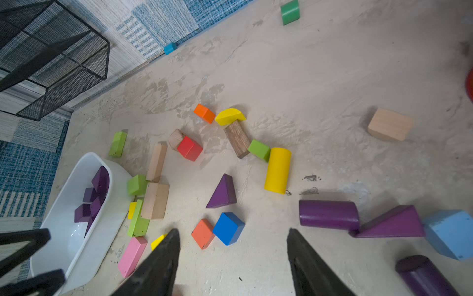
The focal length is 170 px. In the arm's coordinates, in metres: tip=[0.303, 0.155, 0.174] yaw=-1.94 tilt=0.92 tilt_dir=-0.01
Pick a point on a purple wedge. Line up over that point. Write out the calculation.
Purple wedge: at (223, 193)
Where the gripper would land: (283, 228)
Error right in the image ≈ -0.082 m
Error up in the image ≈ 0.045 m
Image right, in the arm's axes = (cos(yaw), sin(yaw)) = (cos(-1.94), sin(-1.94)) = (-0.361, -0.933)
Image up, in the arm's axes = (-sin(yaw), cos(yaw)) = (0.933, -0.361)
Move = error right · image right + error up · image up = -0.082 · (-0.361, -0.933) + 0.045 · (0.933, -0.361) = (0.072, 0.060) m
Goal = tip + move = (0.303, 0.155) + (0.072, 0.060) = (0.375, 0.215) m
Length of the move = √(0.072² + 0.060²) = 0.094 m
Lined up to begin with (within 0.02 m)? 0.094 ≥ 0.02, so no
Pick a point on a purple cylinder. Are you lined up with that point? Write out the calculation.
Purple cylinder: at (329, 214)
Where the gripper would land: (283, 228)
Error right in the image ≈ 0.058 m
Error up in the image ≈ 0.016 m
Image right, in the arm's axes = (cos(yaw), sin(yaw)) = (cos(-1.94), sin(-1.94)) = (-0.361, -0.933)
Image up, in the arm's axes = (-sin(yaw), cos(yaw)) = (0.933, -0.361)
Move = error right · image right + error up · image up = 0.058 · (-0.361, -0.933) + 0.016 · (0.933, -0.361) = (-0.006, -0.060) m
Goal = tip + move = (0.303, 0.155) + (-0.006, -0.060) = (0.297, 0.095) m
Length of the move = √((-0.006)² + (-0.060)²) = 0.060 m
Lined up (within 0.02 m)? 0.060 ≥ 0.02, so no
